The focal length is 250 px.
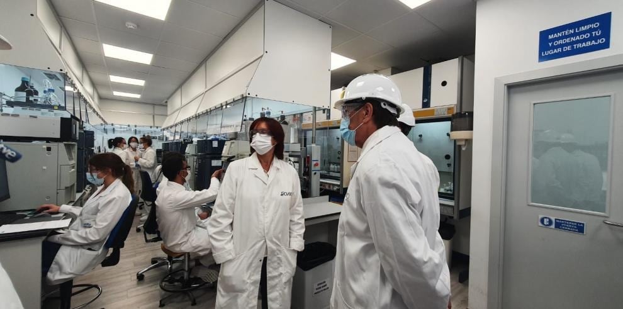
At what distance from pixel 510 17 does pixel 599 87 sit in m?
0.84

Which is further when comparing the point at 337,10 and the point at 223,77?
the point at 223,77

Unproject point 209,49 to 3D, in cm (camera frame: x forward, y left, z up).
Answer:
(373, 155, 159)

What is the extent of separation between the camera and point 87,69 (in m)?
4.68

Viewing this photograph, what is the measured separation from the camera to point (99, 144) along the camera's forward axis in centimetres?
684

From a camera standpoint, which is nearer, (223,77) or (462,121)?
(462,121)

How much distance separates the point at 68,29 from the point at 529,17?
497 centimetres

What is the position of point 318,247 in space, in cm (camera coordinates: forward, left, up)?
(229, -6, -86)

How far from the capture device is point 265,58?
103 inches

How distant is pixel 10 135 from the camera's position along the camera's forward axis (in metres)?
1.95

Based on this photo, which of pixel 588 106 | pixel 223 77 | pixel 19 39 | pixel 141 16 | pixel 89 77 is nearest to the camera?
pixel 588 106

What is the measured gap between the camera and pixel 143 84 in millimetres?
5730

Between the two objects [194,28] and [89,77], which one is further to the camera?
[89,77]

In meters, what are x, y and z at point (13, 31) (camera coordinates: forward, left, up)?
(2.12, 2.56, 1.06)

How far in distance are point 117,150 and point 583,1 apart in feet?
22.2

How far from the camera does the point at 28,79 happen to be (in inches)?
89.4

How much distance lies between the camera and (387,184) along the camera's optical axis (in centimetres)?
82

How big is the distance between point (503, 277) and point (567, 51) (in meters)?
1.87

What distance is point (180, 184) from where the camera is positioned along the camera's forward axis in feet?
7.21

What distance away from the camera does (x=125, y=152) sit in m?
4.88

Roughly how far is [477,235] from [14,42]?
174 inches

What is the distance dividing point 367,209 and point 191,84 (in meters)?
5.17

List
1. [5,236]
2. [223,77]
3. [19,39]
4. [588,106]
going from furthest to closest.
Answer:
1. [223,77]
2. [19,39]
3. [588,106]
4. [5,236]
